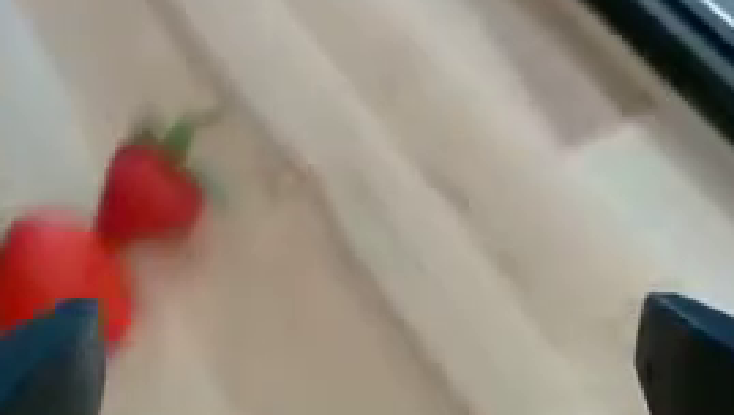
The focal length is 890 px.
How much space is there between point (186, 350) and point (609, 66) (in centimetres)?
18.4

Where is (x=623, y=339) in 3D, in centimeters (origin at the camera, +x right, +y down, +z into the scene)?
(7.6, 4.0, 27.4)

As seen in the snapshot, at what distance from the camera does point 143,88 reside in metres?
0.324

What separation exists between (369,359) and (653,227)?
104mm

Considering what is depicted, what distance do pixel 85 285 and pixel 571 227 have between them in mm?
153

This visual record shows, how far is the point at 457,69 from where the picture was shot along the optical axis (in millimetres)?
333

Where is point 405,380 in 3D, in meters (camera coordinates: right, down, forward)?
(0.011, 0.051, 0.265)

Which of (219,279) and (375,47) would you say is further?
(375,47)

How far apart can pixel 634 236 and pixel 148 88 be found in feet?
0.579

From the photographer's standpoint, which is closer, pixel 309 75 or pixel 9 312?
pixel 9 312

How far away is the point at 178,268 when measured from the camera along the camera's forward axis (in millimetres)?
282

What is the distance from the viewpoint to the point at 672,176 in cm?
30.8

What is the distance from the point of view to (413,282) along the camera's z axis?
0.283 m

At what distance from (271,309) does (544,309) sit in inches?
3.30

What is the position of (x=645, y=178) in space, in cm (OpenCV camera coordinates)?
(9.3, -1.0, 30.7)

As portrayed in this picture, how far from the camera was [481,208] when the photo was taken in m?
0.299

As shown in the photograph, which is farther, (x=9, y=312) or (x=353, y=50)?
(x=353, y=50)

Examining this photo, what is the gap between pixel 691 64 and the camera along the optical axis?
325mm

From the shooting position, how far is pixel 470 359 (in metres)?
0.269

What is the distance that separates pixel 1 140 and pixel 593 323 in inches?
8.20

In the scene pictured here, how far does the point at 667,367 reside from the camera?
10.4 cm
